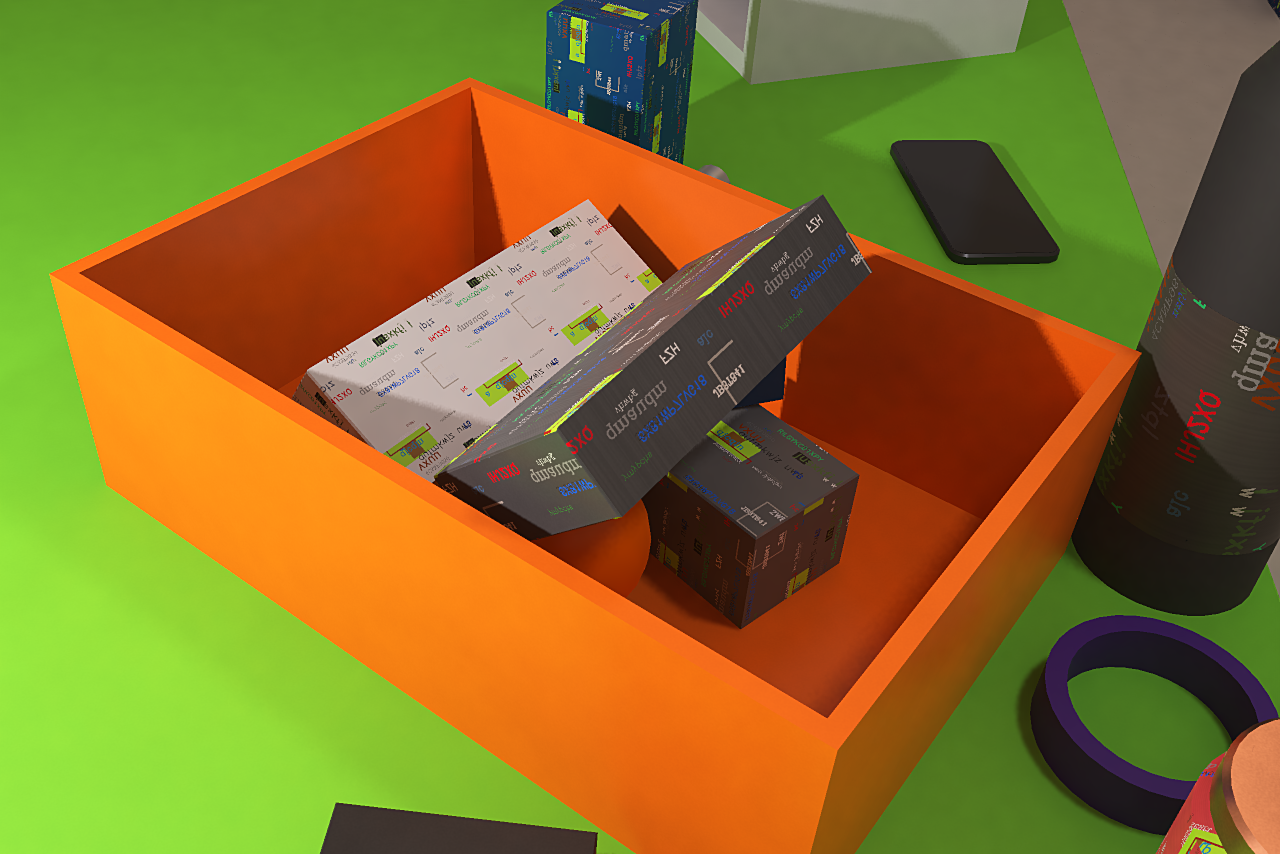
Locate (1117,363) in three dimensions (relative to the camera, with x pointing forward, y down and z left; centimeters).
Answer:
(54.5, -2.7, -19.9)

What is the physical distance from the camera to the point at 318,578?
1.755 feet

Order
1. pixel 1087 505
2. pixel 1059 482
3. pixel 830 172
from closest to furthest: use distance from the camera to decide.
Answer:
1. pixel 1059 482
2. pixel 1087 505
3. pixel 830 172

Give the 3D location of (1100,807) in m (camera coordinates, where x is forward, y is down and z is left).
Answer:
(0.515, 0.150, -0.182)

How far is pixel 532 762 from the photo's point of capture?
19.78 inches

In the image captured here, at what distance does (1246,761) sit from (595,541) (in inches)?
9.64

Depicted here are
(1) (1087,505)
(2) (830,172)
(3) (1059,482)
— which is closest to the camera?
(3) (1059,482)

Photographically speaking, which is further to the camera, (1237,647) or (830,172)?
(830,172)

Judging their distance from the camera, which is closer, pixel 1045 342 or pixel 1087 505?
pixel 1045 342

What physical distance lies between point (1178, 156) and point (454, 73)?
188.1 cm

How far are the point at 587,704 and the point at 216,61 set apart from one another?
2.312 feet

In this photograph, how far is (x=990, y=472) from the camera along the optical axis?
0.621m

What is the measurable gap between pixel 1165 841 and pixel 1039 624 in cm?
16.5

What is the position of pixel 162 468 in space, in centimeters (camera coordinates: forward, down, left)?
(57.4, 1.8, 21.0)

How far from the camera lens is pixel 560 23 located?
0.772 m

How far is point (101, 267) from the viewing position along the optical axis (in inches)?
21.87

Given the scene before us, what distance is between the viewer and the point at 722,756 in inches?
16.63

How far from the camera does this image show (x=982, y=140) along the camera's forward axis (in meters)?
0.957

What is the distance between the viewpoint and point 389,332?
0.569 metres

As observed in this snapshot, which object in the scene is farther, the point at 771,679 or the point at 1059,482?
the point at 771,679

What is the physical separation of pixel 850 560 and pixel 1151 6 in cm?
285.0

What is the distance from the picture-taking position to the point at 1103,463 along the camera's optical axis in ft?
1.971

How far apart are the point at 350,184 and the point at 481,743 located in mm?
297
